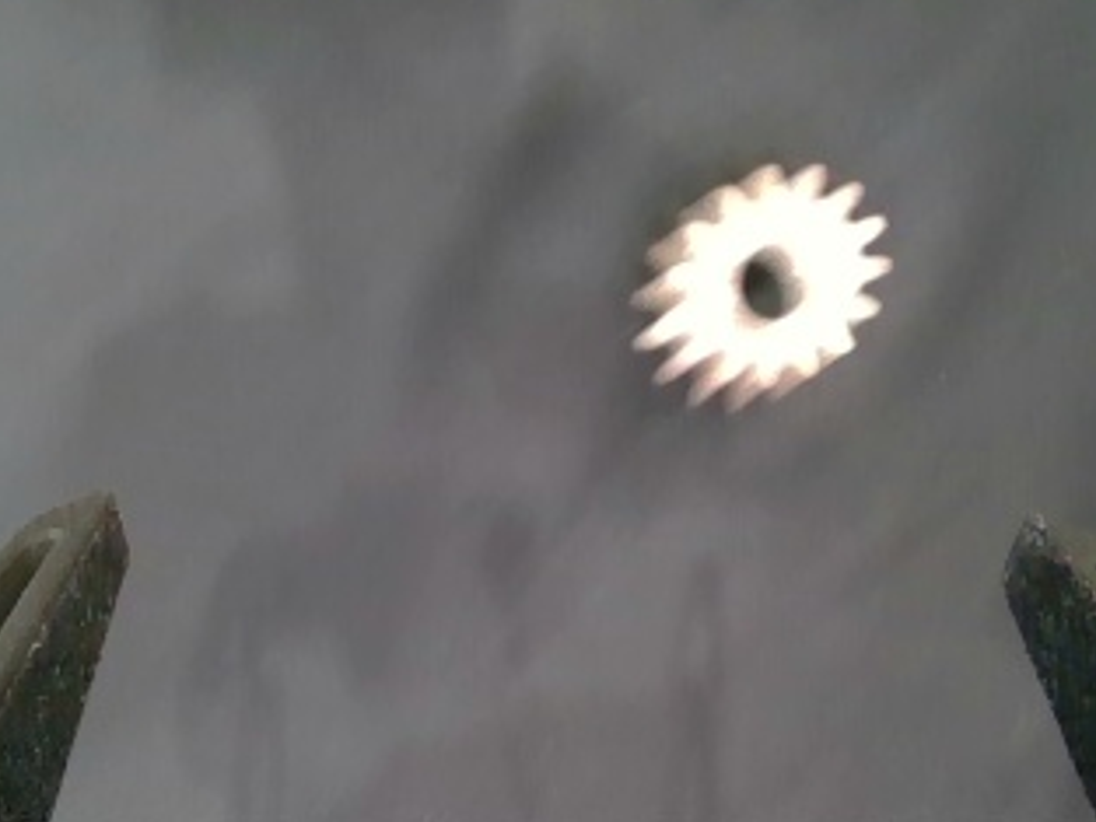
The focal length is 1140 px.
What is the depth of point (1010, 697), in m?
0.293
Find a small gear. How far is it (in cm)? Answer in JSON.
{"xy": [765, 264], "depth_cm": 21.4}
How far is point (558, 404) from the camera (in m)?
0.241
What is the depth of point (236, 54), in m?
0.202
